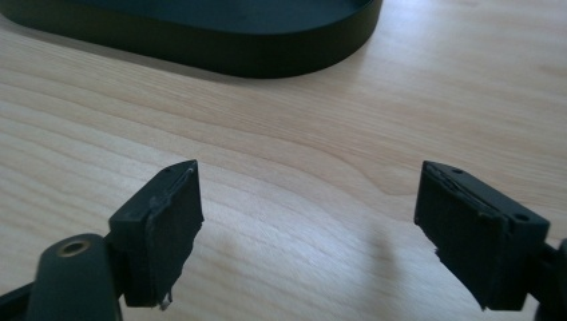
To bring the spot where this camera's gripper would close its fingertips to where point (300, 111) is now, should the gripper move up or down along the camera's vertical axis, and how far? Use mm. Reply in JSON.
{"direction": "up", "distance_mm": 32}

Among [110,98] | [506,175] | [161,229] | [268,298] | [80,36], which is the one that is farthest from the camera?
[80,36]

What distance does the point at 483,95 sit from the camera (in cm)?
15.4

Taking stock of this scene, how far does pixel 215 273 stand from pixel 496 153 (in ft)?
0.454

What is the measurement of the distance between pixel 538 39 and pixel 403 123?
11.1 cm

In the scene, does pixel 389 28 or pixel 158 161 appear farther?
pixel 389 28

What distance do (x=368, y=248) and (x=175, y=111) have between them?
11.5 centimetres

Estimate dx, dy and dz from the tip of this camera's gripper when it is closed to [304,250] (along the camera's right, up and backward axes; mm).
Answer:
(0, -30, -5)

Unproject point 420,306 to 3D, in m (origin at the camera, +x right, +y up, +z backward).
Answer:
(0.051, -0.054, -0.106)

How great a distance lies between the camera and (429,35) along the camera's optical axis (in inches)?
7.03

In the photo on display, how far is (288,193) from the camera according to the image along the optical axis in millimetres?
129

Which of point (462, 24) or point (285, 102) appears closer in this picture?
point (285, 102)

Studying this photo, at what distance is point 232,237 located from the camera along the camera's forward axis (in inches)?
4.74

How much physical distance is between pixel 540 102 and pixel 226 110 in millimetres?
165

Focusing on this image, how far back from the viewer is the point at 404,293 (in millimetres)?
109

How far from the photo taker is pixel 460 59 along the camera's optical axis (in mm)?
168

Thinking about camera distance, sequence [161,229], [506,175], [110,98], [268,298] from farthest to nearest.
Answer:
[110,98] > [506,175] > [268,298] > [161,229]

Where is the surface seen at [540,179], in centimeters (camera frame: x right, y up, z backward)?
(11.6, -0.9, -13.0)

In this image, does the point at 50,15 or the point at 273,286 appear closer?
the point at 273,286

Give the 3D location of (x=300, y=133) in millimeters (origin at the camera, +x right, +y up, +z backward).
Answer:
(9, 13, -145)

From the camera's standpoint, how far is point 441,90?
0.516 ft

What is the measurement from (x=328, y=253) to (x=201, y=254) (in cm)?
5.1

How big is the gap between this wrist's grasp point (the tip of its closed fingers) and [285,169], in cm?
2.4

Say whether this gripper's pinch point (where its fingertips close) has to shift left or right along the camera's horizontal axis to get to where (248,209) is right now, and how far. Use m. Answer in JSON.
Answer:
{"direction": "left", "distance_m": 0.024}

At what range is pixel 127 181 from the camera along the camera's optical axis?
13.4cm

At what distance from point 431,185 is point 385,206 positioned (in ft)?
0.144

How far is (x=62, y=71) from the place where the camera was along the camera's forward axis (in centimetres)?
17.0
